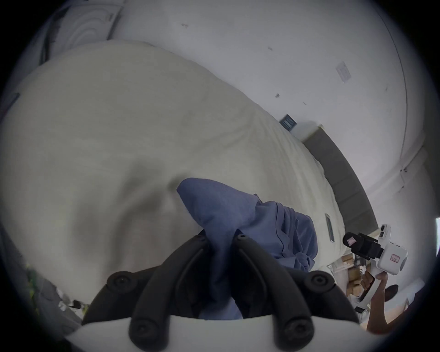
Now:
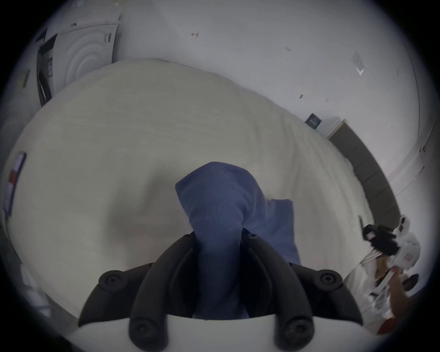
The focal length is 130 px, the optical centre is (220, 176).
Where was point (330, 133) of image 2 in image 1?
[304, 136]
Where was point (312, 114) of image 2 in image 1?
[287, 115]
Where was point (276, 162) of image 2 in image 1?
[217, 122]
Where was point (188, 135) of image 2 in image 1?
[136, 86]
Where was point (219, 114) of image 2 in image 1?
[175, 81]
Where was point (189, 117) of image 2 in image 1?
[145, 78]
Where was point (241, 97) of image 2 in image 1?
[209, 80]
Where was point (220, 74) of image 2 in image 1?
[201, 64]
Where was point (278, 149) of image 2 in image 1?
[227, 116]
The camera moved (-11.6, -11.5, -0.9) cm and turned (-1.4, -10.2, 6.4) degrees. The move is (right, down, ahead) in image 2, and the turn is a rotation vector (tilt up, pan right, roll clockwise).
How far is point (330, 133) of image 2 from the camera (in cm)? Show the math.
Same point in image 1: (304, 136)
Lens distortion: too large to triangulate
Estimated depth ≈ 106.6 cm
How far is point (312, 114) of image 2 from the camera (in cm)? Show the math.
Same point in image 1: (287, 115)
Lens distortion: too large to triangulate
Estimated depth ≈ 97.9 cm
